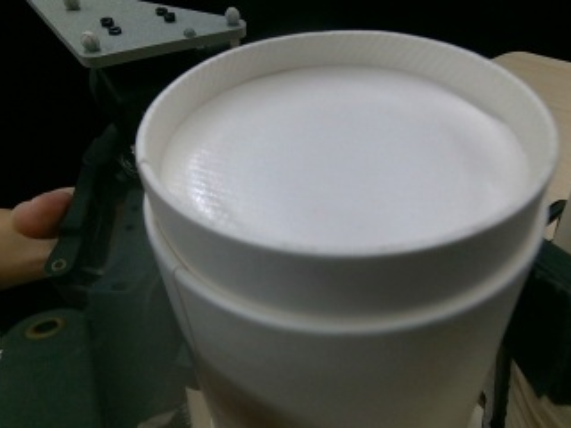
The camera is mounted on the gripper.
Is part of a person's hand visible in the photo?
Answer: Yes, part of a hand shows at the left edge.
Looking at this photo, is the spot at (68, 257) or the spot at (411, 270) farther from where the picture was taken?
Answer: The spot at (68, 257).
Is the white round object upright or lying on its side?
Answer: Upright
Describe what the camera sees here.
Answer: A large white round container fills the middle of the view, seen from above at an angle. Dark green gripper-like parts sit to its left, with a grey plate carrying small round balls above them. The background is mostly black, with a pale wood-like surface at the right.
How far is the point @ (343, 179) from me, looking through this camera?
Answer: Approximately 6.8 centimetres.
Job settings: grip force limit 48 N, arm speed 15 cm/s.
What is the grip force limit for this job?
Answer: 48 N
